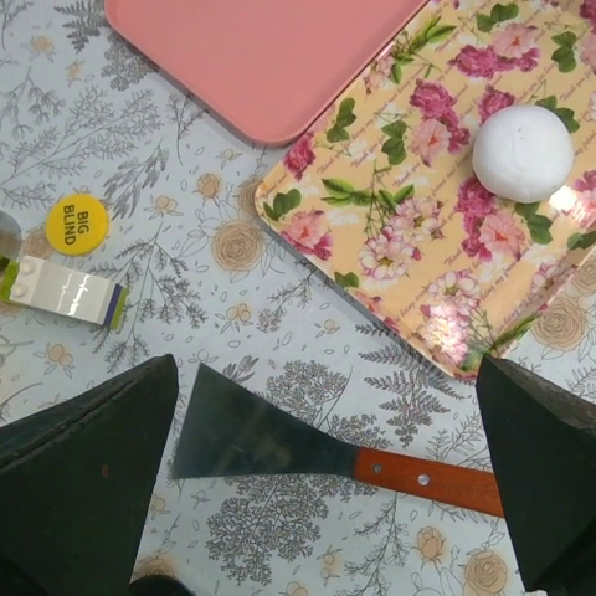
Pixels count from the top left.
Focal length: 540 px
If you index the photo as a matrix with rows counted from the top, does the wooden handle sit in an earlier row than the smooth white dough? no
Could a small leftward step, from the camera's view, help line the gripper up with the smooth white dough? no
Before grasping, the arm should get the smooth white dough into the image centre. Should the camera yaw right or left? right
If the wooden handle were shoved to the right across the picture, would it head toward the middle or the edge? the edge
